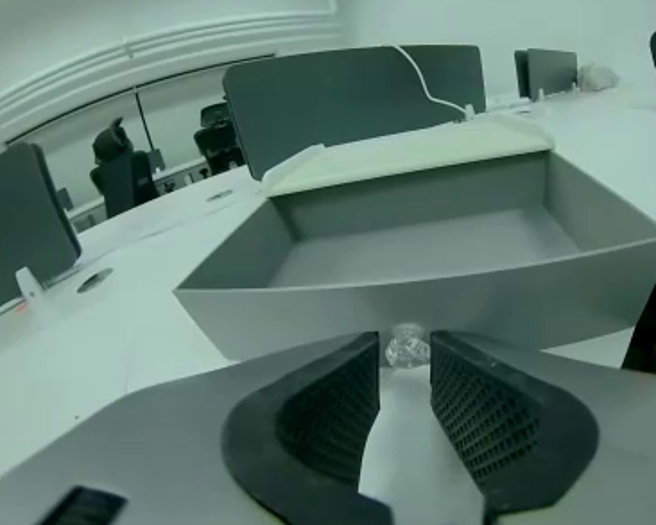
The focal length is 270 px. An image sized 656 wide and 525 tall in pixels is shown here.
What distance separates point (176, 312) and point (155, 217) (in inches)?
21.09

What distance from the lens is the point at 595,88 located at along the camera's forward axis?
0.796m

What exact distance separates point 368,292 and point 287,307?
0.138 feet

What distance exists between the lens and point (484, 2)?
1.271 m

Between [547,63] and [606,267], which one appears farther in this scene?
[547,63]

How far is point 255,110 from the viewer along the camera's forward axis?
484mm

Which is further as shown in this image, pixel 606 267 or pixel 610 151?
pixel 610 151

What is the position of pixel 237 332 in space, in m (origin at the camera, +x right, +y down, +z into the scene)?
(-0.052, 0.041, 0.162)

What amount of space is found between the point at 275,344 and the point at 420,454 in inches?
3.59

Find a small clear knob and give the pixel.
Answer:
(404,355)

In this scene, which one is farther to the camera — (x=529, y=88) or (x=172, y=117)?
(x=172, y=117)

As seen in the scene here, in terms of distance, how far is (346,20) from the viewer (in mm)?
2601

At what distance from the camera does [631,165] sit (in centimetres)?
18.9

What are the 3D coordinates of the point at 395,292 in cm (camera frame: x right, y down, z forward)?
(2.9, 1.4, 11.8)

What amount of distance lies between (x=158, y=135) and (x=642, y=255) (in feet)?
12.550

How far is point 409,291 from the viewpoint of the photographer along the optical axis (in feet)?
0.380

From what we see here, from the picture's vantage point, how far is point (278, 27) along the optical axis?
8.103ft

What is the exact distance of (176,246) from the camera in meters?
0.422
